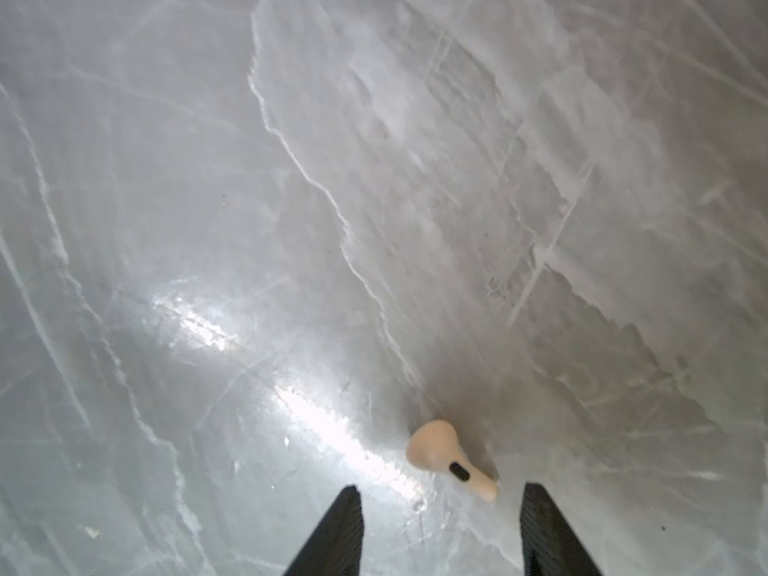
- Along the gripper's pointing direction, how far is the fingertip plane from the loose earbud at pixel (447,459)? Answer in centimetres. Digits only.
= 2.2
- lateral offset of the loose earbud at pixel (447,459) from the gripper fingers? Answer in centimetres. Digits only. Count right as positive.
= 0.3
